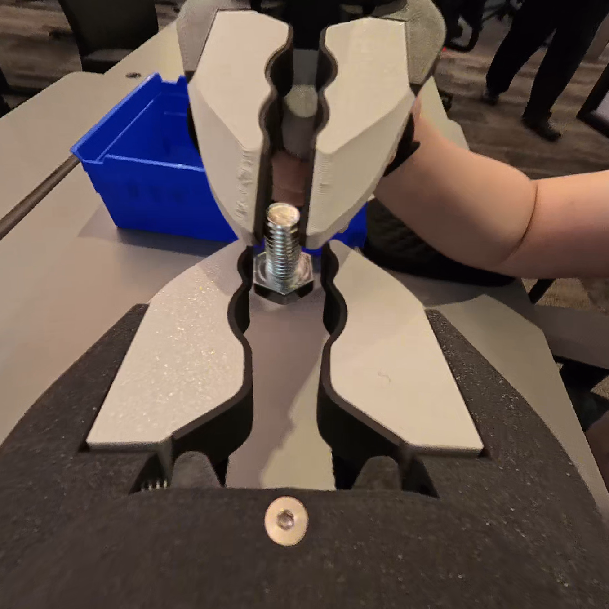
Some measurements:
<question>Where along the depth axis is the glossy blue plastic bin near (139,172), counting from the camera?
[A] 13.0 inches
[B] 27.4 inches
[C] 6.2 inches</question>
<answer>[A]</answer>
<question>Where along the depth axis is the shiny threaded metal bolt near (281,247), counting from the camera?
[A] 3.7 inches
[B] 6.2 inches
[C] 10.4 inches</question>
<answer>[A]</answer>
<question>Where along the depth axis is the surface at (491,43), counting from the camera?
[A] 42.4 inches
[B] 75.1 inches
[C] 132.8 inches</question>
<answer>[C]</answer>
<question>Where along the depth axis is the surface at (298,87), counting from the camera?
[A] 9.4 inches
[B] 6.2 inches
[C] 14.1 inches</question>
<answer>[B]</answer>
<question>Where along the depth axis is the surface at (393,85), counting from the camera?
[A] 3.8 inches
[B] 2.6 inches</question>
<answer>[A]</answer>
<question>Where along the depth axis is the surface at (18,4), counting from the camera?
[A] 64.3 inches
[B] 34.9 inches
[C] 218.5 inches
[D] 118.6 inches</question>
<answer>[D]</answer>
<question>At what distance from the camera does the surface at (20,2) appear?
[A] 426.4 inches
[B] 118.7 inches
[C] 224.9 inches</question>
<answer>[B]</answer>
